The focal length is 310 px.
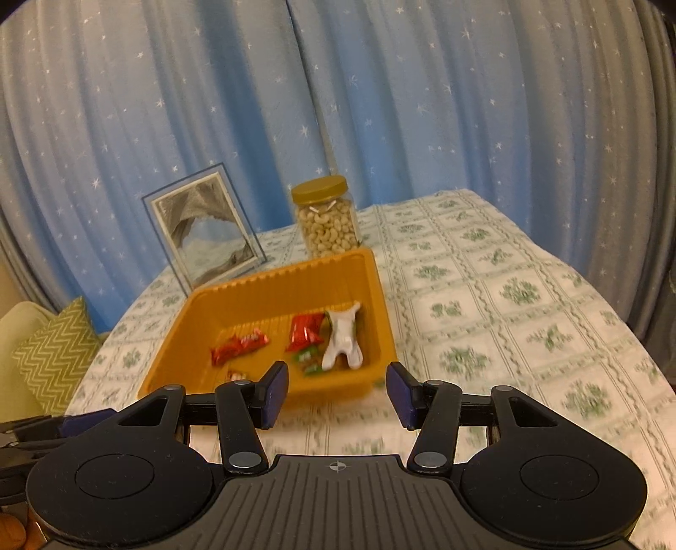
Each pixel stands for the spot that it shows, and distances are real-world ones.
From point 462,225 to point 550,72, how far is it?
1.758 ft

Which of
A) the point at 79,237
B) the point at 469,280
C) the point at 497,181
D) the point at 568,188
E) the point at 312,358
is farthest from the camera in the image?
the point at 79,237

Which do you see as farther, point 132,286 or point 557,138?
point 132,286

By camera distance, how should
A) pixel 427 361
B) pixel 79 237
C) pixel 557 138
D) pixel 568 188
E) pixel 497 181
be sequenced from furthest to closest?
pixel 79 237 > pixel 497 181 > pixel 568 188 > pixel 557 138 > pixel 427 361

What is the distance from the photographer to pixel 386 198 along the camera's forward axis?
80.7 centimetres

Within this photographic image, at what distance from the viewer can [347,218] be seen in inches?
19.87

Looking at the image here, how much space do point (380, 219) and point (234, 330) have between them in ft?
1.285

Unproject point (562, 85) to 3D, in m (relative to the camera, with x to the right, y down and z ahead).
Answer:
(0.577, -0.529, 0.519)

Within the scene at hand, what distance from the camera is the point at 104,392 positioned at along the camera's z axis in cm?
39.3

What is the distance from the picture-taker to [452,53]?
0.584 m

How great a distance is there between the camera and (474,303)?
36.8cm

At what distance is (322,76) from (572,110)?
2.239 feet

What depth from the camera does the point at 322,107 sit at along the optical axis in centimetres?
65.1

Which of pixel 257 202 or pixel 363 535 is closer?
pixel 363 535

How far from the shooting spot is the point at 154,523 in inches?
1.37

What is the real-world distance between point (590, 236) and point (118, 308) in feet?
6.036

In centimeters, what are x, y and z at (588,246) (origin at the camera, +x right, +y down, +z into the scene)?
(94.2, -17.5, 90.1)

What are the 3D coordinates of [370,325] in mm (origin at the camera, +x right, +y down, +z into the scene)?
(37, 37, 356)

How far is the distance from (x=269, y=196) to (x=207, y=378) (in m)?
0.572

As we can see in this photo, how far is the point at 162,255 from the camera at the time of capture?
0.906 metres

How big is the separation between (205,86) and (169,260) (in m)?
0.481

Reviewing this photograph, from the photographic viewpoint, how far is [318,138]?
700 millimetres

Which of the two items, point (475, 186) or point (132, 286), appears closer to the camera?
point (475, 186)
